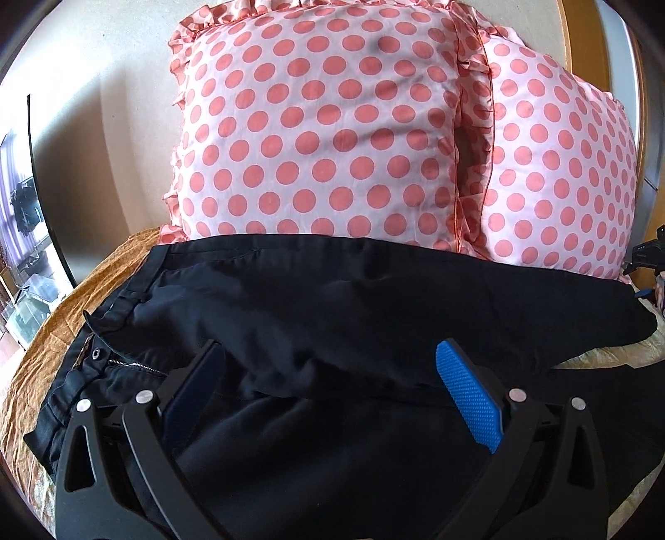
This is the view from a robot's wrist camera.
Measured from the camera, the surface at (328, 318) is twenty-one centimetres away.
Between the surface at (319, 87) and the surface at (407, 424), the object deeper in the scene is the surface at (319, 87).
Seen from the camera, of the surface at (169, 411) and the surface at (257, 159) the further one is the surface at (257, 159).
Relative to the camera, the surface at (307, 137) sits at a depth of twenty-eight centimetres.
